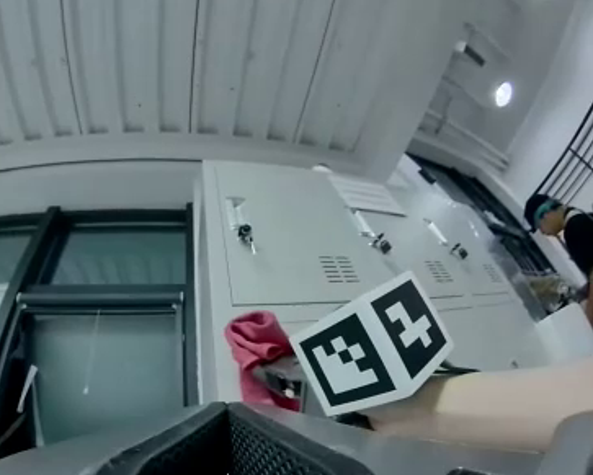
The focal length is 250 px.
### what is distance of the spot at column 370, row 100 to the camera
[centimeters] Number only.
170.3

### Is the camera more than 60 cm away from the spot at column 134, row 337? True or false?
True.

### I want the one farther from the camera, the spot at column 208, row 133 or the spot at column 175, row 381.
spot at column 208, row 133

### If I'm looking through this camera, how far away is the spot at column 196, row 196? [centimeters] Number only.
124.3

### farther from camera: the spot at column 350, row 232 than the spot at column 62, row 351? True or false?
False.

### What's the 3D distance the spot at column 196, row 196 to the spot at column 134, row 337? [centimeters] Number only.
79.7

